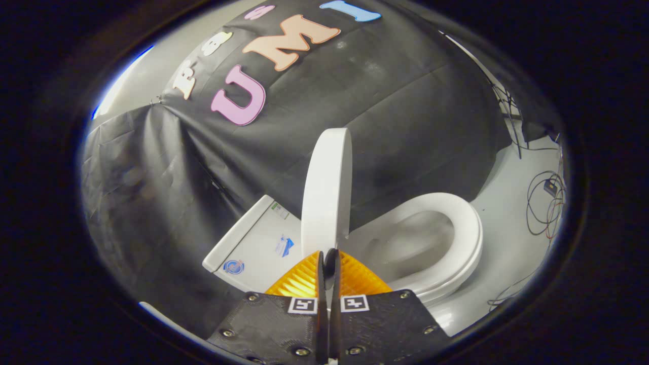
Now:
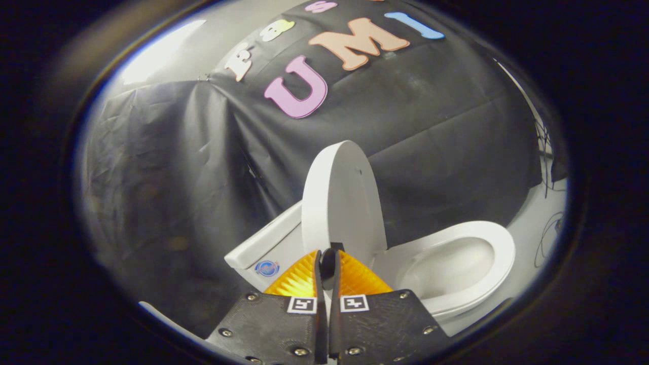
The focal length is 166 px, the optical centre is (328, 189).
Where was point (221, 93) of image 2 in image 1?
[173, 113]
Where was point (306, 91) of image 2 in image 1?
[247, 98]
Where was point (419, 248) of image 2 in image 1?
[378, 227]
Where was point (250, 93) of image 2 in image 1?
[199, 109]
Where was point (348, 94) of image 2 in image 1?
[284, 93]
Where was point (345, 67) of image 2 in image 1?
[277, 68]
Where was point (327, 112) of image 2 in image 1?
[269, 114]
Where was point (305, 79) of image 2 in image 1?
[244, 87]
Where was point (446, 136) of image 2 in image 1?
[387, 115]
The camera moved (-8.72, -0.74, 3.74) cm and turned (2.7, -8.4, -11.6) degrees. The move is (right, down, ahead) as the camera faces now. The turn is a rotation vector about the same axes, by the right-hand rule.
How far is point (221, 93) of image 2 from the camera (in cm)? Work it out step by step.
Match in image 1: (173, 113)
Lens distortion: too large to triangulate
Depth by eye ≈ 68.3 cm
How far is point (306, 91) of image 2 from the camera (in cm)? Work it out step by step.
Match in image 1: (247, 98)
Lens distortion: too large to triangulate
Depth by eye ≈ 62.8 cm
